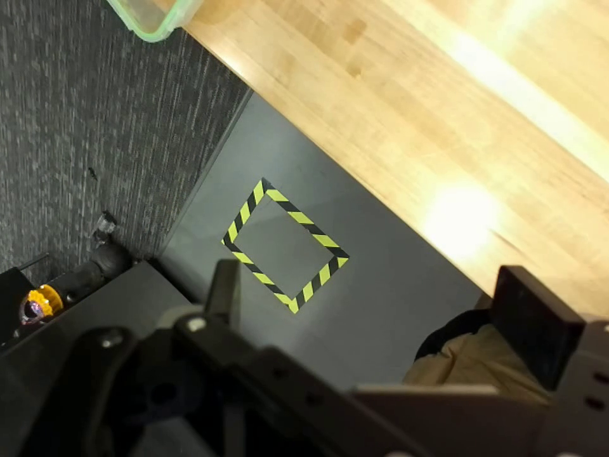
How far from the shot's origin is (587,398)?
87 millimetres

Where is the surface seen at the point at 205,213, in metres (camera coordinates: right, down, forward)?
(-0.485, -0.073, 2.245)

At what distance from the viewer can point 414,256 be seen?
1745mm

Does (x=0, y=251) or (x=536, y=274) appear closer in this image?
(x=536, y=274)

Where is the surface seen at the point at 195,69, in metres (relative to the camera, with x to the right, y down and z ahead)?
(-0.447, -0.653, 1.891)

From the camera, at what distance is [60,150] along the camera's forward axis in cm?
263.3

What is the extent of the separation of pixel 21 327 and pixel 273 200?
1373mm

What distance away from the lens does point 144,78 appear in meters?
2.052

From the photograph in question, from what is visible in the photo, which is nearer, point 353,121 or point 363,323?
point 353,121

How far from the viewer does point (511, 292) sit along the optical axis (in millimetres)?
152

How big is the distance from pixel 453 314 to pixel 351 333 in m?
0.499

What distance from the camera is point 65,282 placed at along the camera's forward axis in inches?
93.22

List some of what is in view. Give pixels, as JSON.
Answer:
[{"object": "brown jacket", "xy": [468, 362]}]

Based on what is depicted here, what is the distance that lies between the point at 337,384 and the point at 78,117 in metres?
1.925

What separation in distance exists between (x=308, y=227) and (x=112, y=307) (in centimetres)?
109.9

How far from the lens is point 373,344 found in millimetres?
2055

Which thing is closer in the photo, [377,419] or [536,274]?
[377,419]

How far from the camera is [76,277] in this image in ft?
7.999
